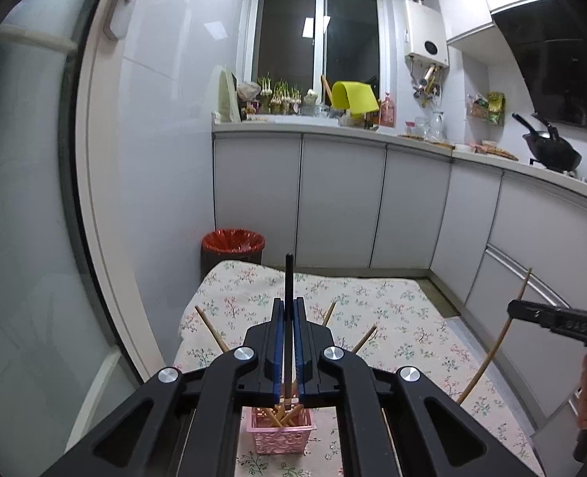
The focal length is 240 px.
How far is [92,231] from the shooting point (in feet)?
0.63

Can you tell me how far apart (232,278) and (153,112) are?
1.562ft

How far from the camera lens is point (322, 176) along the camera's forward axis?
3.492 feet

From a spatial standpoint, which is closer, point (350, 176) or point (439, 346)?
point (439, 346)

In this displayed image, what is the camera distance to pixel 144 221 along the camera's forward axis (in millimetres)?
505

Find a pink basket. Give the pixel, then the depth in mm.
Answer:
(283, 432), 204 mm

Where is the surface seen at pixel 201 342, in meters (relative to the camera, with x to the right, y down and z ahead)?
(-0.172, 0.195, 0.403)

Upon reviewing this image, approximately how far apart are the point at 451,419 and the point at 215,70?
1.21m

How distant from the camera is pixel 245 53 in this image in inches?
53.61

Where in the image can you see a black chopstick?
[289,276]

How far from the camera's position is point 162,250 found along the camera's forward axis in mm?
605

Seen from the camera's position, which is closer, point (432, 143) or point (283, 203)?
point (283, 203)

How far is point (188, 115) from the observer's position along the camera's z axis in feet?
2.27

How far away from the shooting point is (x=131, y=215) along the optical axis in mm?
447

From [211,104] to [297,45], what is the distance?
1.02 metres

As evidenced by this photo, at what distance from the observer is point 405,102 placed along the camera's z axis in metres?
1.41

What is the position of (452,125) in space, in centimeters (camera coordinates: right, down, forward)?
(110.9, -79.8, 129.4)

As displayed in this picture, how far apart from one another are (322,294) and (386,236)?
722 mm

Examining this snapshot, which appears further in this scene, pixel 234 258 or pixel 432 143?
pixel 432 143
